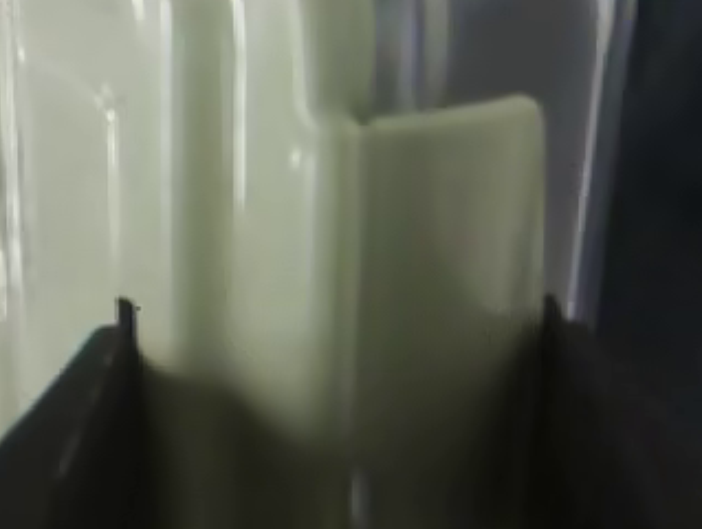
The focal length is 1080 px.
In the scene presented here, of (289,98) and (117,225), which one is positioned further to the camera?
(117,225)

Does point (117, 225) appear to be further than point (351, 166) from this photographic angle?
Yes

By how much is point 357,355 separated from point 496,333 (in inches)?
0.58

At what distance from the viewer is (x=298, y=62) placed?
0.086 metres

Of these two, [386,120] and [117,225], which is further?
[117,225]

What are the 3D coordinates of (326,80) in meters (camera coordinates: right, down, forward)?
(-0.002, -0.015, 0.086)

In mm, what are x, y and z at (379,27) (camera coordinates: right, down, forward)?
(2, -20, 88)

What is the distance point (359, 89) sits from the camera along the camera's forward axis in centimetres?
8.7

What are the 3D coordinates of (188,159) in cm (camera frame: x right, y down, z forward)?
(-1.5, -0.9, 9.6)

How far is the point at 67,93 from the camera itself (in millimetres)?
118

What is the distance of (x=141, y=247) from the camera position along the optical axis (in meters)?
0.105

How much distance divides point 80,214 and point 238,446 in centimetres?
3.6

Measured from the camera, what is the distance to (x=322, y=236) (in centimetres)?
8.9

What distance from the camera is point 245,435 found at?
0.100 metres

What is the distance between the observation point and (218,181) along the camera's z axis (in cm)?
9.5

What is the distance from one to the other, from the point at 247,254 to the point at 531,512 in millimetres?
39

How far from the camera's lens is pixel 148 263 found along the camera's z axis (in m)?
0.104

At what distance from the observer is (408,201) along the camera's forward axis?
3.53 inches

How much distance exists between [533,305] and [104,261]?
0.046 metres

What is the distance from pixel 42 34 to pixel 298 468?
57 mm

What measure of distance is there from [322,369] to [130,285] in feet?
0.083
